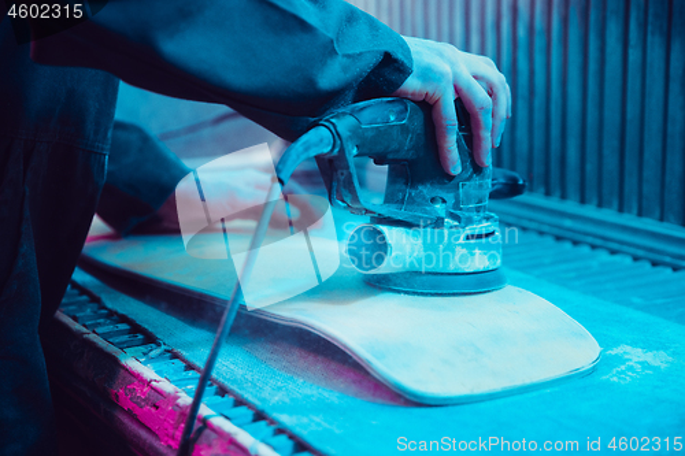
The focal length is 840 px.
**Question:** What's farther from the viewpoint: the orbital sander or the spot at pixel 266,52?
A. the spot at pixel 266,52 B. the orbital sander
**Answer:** B

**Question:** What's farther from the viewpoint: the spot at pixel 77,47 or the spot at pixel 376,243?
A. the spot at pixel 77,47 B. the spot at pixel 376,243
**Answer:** B

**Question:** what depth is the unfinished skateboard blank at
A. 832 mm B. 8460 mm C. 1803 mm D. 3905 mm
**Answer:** A

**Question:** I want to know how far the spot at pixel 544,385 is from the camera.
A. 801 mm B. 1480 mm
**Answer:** A

